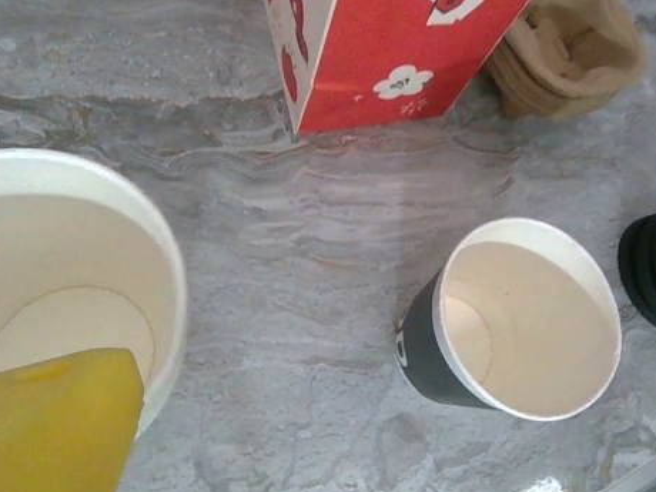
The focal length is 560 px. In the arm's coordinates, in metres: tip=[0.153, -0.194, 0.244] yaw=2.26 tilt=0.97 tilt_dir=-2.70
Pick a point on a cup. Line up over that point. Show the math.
Cup: at (512, 332)
Where the gripper would land: (267, 436)
Gap right in the image ≈ 0.130 m
Gap up in the image ≈ 0.056 m
Image right, in the arm's axes = (cos(yaw), sin(yaw)) = (cos(2.26), sin(2.26)) = (-0.636, 0.772)
Image up, in the arm's axes = (-sin(yaw), cos(yaw)) = (-0.772, -0.636)
Move = gap right × image right + gap up × image up = 0.130 × (-0.636, 0.772) + 0.056 × (-0.772, -0.636) = (-0.126, 0.065) m
Target = tip + move = (0.153, -0.194) + (-0.126, 0.065) = (0.027, -0.129) m
Length of the move = √((-0.126)² + 0.065²) = 0.142 m
Already lined up (within 0.02 m)? 0.142 ≥ 0.02, so no
